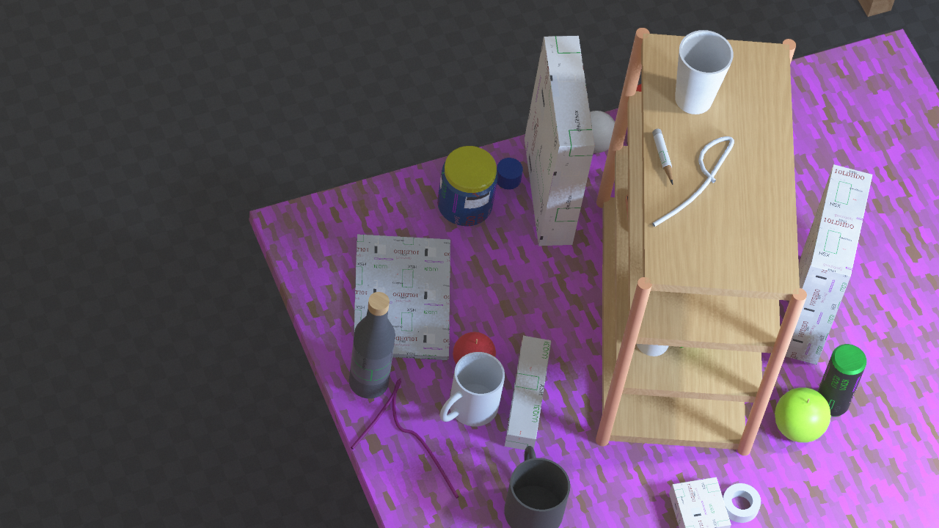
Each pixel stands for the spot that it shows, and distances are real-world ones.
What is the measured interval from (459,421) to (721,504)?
0.408 m

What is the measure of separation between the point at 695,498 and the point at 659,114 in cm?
57.9

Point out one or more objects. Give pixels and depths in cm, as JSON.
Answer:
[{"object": "box", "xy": [559, 140], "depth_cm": 427.1}, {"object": "bottle", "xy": [373, 350], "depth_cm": 420.3}]

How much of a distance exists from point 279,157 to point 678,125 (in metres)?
1.381

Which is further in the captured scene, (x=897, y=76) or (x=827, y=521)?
(x=897, y=76)

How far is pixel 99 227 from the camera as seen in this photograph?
17.051 feet

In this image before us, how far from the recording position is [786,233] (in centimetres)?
401.1

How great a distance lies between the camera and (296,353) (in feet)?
16.715

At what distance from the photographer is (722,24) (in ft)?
18.292

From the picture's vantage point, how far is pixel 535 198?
451.2 centimetres

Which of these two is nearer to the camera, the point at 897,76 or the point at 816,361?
the point at 816,361

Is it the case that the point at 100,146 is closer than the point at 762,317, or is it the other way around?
the point at 762,317

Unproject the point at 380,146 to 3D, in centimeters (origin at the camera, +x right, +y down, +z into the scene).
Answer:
(-16.5, -21.8, 534.9)

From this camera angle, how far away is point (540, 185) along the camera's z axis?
4.456 meters

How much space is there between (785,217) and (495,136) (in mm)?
1426

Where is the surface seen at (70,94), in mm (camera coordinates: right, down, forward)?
(-739, -314, 5347)

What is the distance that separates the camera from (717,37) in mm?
4046

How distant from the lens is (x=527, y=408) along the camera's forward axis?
429.2 cm
